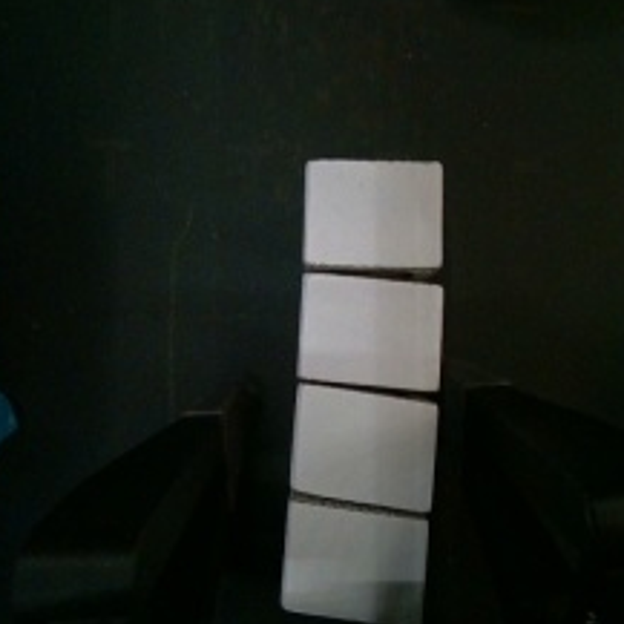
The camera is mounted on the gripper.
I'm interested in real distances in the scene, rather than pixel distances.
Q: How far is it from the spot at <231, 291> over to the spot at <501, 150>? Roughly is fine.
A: Around 10 cm.
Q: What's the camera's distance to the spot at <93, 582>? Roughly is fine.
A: Its depth is about 7 cm.
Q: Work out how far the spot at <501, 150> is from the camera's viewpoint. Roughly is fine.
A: Close to 15 cm.
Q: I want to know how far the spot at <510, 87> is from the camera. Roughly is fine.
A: It's about 15 cm away.
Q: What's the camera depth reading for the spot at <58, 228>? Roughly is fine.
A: Its depth is about 16 cm.
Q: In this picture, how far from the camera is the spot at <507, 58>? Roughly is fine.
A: Its depth is about 15 cm.
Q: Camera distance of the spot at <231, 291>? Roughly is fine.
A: Around 15 cm.
